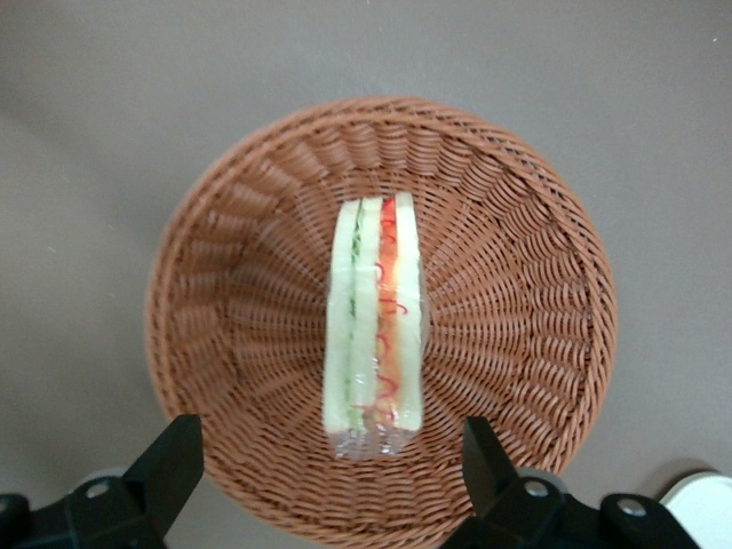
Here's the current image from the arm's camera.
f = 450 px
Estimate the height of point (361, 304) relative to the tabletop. 96 mm
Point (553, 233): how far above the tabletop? 48 mm
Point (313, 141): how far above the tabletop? 45 mm
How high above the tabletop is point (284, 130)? 54 mm
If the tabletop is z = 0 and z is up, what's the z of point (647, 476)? 0 mm
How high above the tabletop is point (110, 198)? 0 mm
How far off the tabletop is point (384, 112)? 57 mm
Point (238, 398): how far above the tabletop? 17 mm
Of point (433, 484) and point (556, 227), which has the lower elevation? point (433, 484)
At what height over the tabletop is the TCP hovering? 167 mm
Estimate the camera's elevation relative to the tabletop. 321 mm
